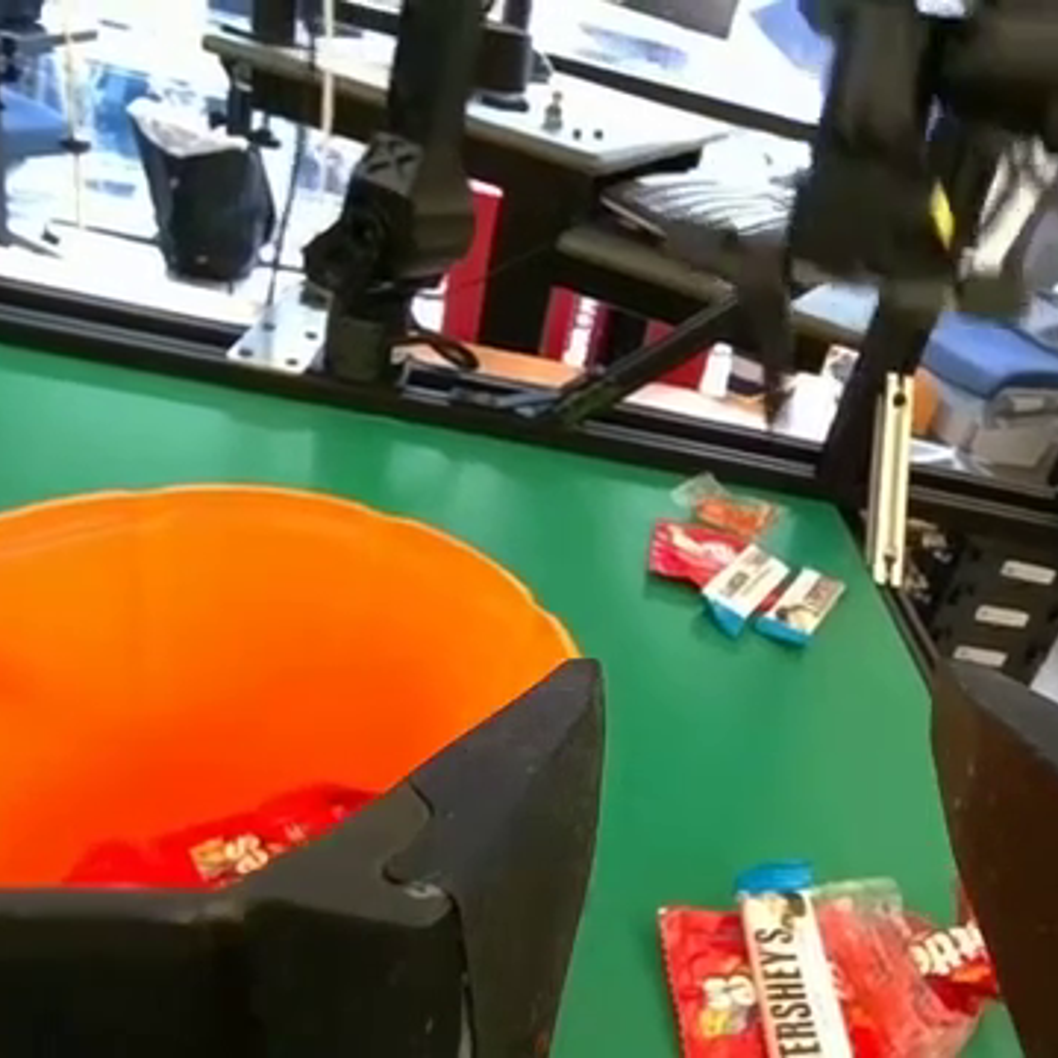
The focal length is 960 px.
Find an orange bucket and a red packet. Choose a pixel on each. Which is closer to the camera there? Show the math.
Orange bucket: at (130, 659), depth ≈ 28.3 cm
Red packet: at (706, 944), depth ≈ 34.3 cm
Compare the depths: 28.3 < 34.3
Closer to the camera: orange bucket
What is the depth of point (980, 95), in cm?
43.5
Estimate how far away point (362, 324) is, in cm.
63.2
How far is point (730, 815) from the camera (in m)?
0.415
